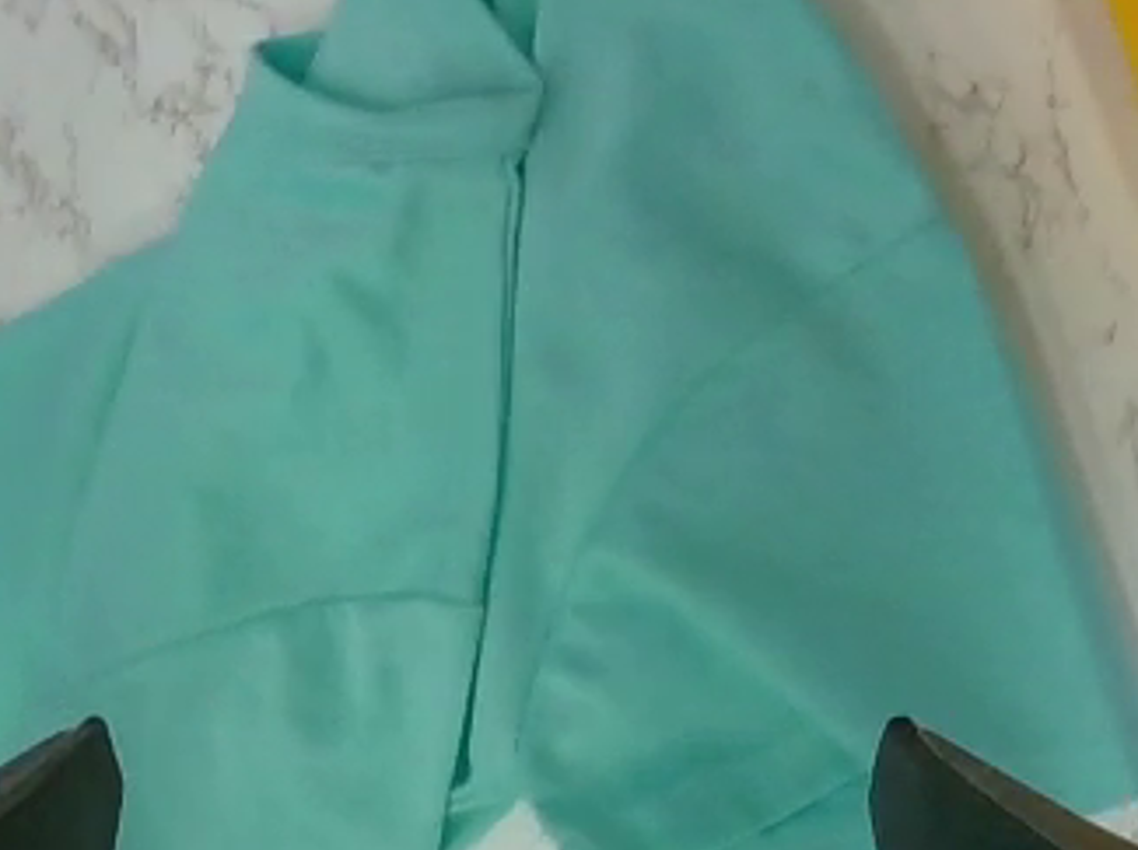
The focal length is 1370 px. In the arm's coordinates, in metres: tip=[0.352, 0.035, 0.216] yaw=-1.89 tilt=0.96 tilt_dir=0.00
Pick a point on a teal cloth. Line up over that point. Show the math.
Teal cloth: pixel (551, 438)
Spot straight below the gripper: (822, 680)
Error right in the image: about -0.072 m
Error up in the image: about 0.062 m
Image right, in the arm's axes = (cos(yaw), sin(yaw)) = (cos(-1.89), sin(-1.89)) = (-0.314, -0.949)
Image up, in the arm's axes = (-sin(yaw), cos(yaw)) = (0.949, -0.314)
Move = error right * image right + error up * image up = -0.072 * (-0.314, -0.949) + 0.062 * (0.949, -0.314) = (0.081, 0.049) m
Goal = tip + move = (0.352, 0.035) + (0.081, 0.049) = (0.433, 0.084) m
Distance to move = sqrt(0.081^2 + 0.049^2) = 0.095 m
Lined up before the move (within 0.02 m)? 0.095 >= 0.02, so no
